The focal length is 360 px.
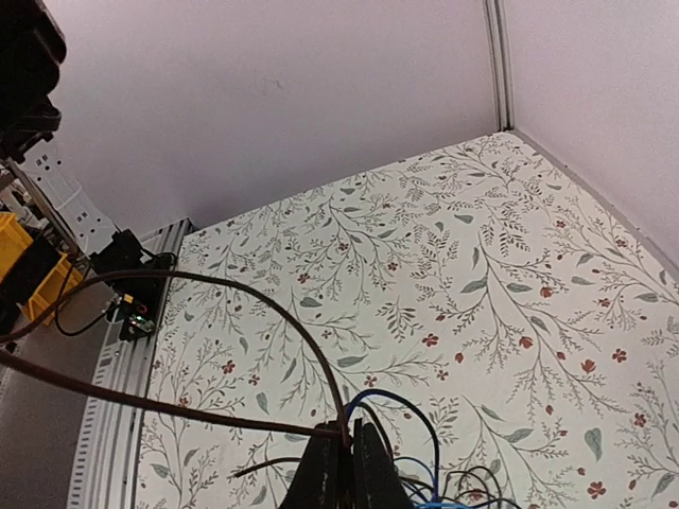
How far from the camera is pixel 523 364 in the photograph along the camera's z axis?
1.063ft

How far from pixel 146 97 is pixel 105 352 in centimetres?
46.8

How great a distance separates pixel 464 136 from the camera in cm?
72.7

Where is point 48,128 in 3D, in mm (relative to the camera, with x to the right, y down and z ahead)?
(-358, -151, 325)

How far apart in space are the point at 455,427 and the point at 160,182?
0.700 meters

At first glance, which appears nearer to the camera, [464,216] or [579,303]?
[579,303]

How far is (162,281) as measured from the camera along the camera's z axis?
594 millimetres

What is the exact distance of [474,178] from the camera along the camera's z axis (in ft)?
1.867

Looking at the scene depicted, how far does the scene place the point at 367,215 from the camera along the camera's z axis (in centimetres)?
57.4

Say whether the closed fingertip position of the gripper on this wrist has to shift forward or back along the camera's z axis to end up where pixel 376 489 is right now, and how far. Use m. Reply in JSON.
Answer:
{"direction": "back", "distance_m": 0.031}

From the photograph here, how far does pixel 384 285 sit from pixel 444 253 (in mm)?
91

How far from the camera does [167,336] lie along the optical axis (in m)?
0.498

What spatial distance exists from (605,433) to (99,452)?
1.947 ft

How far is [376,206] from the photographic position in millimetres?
588

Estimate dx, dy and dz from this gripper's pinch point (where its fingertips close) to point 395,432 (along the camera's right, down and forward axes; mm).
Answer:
(51, 120, 222)

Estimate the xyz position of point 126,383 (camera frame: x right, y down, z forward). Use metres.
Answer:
(-0.316, 0.193, 0.447)

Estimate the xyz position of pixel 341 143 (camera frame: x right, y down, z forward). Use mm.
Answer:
(1, -218, 705)

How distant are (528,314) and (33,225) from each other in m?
1.591

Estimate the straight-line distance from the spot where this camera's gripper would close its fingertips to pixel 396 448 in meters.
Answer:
0.252

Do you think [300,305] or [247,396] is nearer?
[247,396]

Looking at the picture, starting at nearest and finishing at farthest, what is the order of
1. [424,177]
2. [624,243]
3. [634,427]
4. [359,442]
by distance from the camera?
[359,442] < [634,427] < [624,243] < [424,177]

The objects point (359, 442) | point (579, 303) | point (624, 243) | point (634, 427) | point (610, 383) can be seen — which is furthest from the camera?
point (624, 243)

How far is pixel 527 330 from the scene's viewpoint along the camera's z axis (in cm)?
35.0

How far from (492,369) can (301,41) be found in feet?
1.932

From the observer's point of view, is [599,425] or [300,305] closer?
[599,425]

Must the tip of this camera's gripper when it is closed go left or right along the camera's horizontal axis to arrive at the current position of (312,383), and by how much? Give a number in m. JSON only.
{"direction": "left", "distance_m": 0.033}

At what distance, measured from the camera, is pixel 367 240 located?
531mm
